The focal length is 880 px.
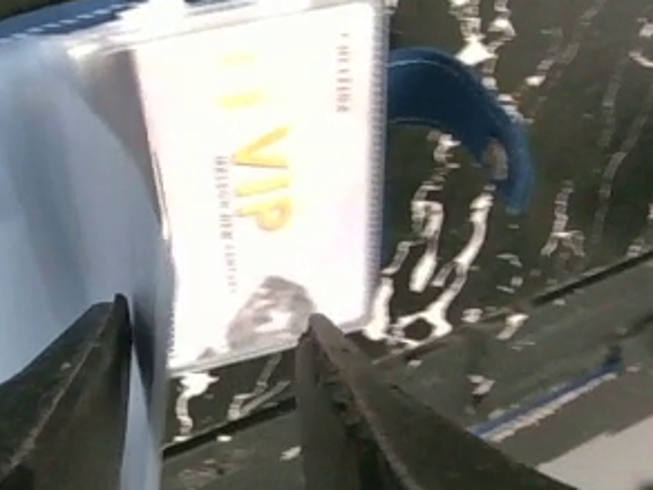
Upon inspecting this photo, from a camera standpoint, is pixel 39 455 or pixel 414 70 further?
pixel 414 70

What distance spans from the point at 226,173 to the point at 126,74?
32 millimetres

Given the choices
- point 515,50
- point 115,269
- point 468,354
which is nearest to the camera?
point 115,269

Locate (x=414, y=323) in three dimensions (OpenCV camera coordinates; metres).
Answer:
(0.028, 0.025, 0.290)

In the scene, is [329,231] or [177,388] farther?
[177,388]

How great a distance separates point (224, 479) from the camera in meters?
0.285

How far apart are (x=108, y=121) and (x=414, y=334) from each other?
161mm

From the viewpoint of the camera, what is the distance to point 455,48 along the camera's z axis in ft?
0.725

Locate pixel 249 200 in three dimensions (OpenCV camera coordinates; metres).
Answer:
(-0.017, -0.010, 0.186)

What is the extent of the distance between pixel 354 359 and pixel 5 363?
94mm

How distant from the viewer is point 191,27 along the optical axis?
157 mm

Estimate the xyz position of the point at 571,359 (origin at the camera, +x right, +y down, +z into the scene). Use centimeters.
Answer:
(10.2, 4.8, 38.5)

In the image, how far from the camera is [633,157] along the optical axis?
309 mm

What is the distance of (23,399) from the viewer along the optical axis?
98mm

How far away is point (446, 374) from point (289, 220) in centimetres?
15.5

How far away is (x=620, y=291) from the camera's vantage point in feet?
1.224

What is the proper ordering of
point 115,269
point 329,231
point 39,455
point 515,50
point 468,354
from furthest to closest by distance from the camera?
point 468,354
point 515,50
point 329,231
point 115,269
point 39,455

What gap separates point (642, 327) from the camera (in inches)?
16.15

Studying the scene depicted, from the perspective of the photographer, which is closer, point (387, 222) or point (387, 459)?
point (387, 459)

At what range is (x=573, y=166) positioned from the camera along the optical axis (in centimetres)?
28.9

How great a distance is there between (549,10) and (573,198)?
0.084 meters

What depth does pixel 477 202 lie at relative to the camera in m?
0.269
